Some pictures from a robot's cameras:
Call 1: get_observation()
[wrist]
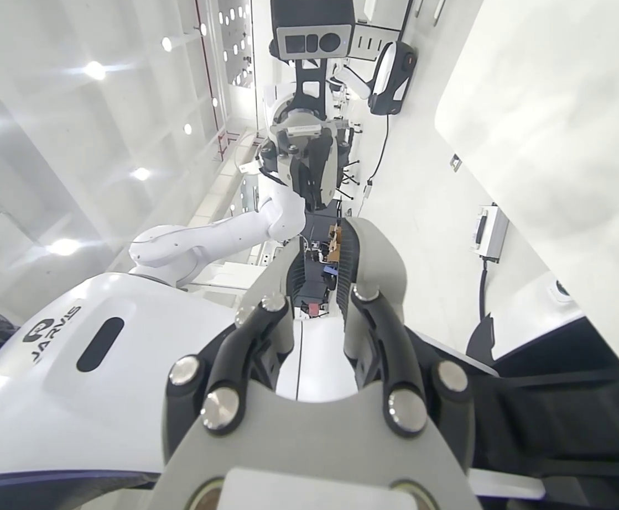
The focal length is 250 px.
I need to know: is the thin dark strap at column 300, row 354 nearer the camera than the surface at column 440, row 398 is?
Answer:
No.
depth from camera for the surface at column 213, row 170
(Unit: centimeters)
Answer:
About 729.6 centimeters.
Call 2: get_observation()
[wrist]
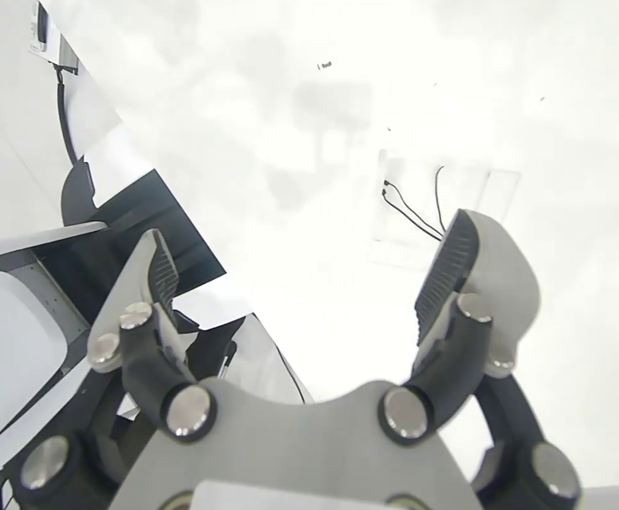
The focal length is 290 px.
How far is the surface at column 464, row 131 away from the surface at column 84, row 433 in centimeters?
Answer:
About 27.3 centimeters.
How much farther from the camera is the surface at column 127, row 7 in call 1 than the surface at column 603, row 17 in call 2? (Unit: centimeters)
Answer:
400.0 centimeters.
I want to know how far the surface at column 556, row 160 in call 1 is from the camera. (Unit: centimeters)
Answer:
About 26.3 centimeters.
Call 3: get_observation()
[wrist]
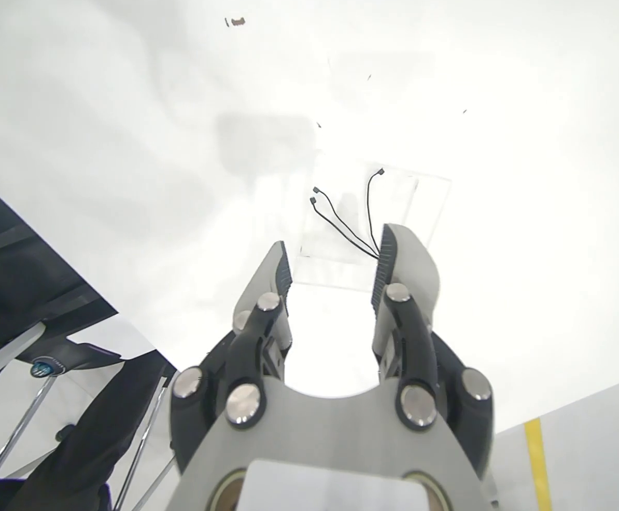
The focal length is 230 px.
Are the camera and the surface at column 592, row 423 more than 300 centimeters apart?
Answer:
No.
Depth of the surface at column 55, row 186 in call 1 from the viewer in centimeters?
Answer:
About 399.3 centimeters.
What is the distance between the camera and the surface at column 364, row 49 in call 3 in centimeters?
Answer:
About 14.3 centimeters.
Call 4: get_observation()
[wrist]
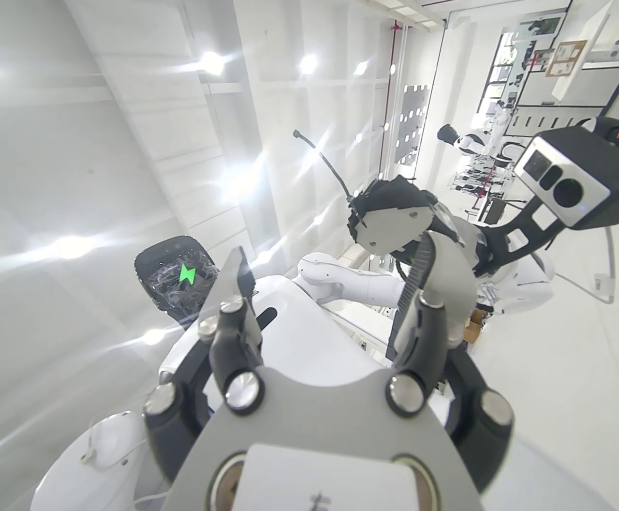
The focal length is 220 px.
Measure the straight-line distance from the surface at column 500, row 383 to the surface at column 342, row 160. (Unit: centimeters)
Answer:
About 605.0 centimeters.
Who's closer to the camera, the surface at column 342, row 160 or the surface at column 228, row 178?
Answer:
The surface at column 228, row 178.
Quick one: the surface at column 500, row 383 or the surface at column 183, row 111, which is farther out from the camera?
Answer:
The surface at column 183, row 111.
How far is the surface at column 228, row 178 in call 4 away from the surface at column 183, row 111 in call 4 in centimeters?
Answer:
About 136.9 centimeters.
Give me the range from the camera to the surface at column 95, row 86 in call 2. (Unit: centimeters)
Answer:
About 93.3 centimeters.
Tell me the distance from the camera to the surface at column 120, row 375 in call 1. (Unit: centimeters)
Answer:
About 33.3 centimeters.
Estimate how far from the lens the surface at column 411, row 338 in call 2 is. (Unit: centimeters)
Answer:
About 32.6 centimeters.
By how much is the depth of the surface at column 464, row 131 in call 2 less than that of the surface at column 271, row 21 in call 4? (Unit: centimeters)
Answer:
394.0 centimeters.
